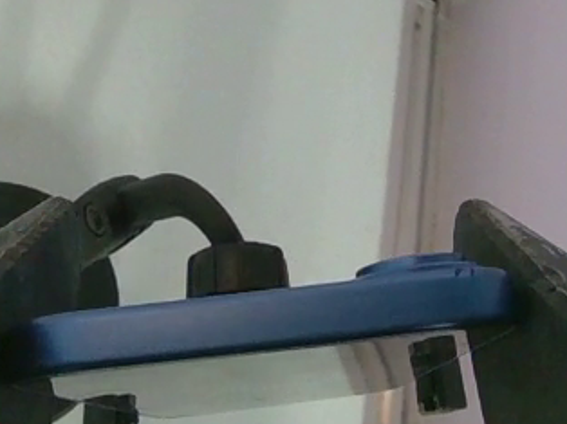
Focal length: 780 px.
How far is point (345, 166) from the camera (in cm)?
53.7
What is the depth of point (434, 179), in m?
0.611
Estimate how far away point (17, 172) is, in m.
0.419
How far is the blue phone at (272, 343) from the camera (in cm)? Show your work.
Actual span: about 6.3 cm
Edge pixels: (51, 380), (512, 304)
Span in the image = sqrt((512 - 51)^2 + (380 - 304)^2) = 467 px
Distance from the camera = focal length * actual span / span in the image = 780 * 6.3 / 467 = 10.5 cm
